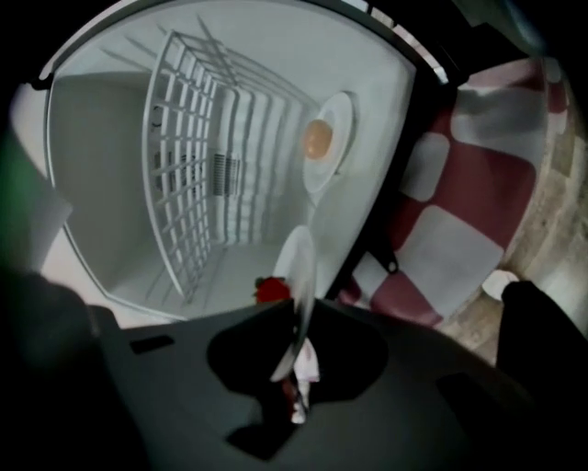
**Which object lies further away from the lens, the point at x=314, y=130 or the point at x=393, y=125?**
point at x=314, y=130

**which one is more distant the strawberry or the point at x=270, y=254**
point at x=270, y=254

